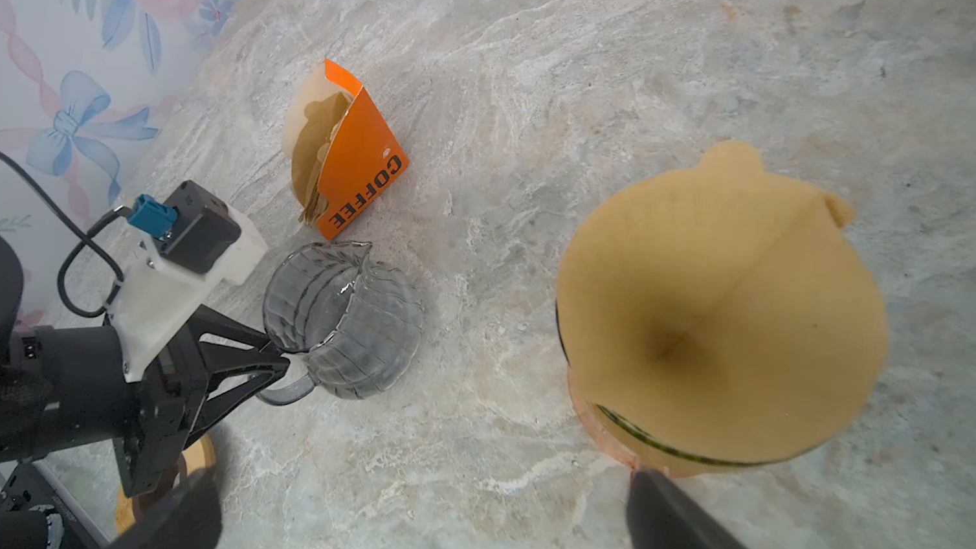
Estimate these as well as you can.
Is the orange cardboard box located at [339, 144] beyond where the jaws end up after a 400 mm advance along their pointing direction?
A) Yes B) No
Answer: B) No
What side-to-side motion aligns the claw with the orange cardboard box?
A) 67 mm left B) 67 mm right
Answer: A) 67 mm left
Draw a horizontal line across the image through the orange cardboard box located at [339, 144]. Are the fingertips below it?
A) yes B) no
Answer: A) yes
